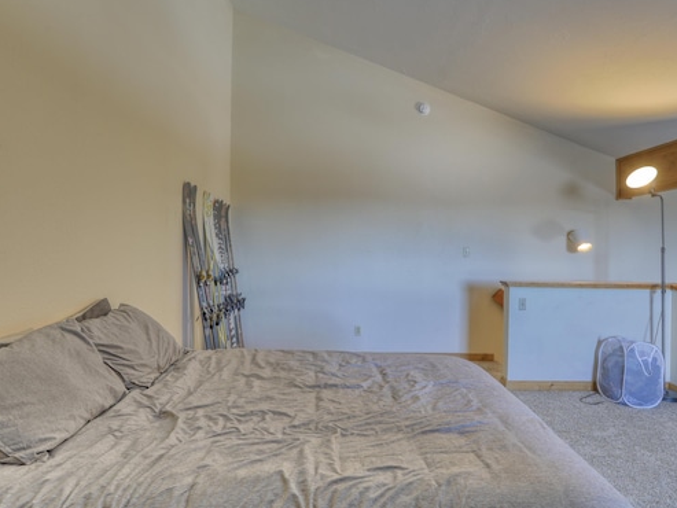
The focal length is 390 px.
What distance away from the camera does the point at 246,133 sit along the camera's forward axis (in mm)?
4296

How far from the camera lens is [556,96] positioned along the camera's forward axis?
129 inches

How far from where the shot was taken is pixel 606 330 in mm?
3430

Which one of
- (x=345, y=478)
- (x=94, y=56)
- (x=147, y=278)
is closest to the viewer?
(x=345, y=478)

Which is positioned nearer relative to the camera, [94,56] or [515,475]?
[515,475]

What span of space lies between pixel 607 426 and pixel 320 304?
107 inches

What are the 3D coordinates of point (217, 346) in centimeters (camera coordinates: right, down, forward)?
(-105, 81, 344)

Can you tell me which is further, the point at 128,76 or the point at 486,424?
the point at 128,76

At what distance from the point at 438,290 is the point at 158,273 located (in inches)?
111

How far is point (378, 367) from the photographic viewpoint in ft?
6.45

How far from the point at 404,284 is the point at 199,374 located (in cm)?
278

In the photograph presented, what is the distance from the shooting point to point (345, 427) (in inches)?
50.7

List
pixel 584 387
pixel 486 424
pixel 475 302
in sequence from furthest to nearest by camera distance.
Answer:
pixel 475 302, pixel 584 387, pixel 486 424

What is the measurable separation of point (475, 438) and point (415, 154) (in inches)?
138

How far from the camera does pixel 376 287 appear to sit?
4272 millimetres

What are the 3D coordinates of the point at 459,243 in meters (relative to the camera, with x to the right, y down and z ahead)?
(1.32, -0.11, 4.24)

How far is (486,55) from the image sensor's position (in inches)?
125

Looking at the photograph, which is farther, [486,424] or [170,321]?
[170,321]

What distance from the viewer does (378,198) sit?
14.0 feet

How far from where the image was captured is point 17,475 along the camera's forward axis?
974 mm

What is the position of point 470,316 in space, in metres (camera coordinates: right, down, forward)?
(1.44, 0.68, 4.23)

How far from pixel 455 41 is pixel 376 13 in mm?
706

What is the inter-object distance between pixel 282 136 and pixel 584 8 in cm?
288
